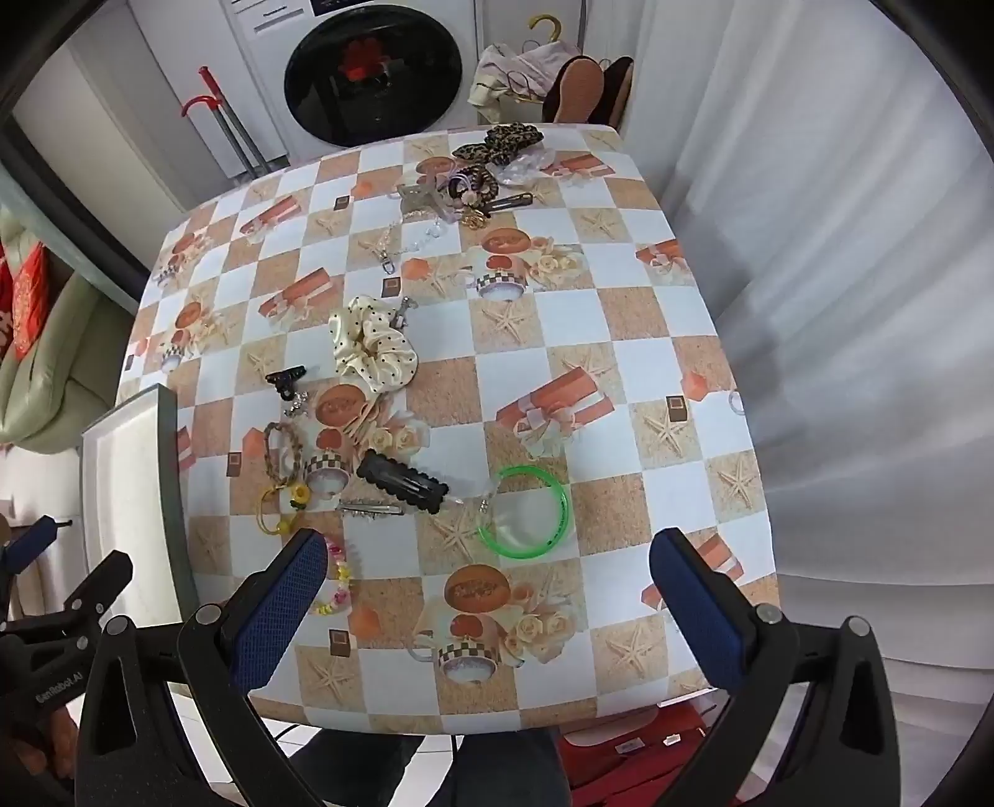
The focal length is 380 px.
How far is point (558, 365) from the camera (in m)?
0.347
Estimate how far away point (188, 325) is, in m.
0.381
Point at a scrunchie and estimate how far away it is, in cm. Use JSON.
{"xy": [371, 348], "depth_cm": 33.4}
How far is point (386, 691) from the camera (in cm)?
26.7
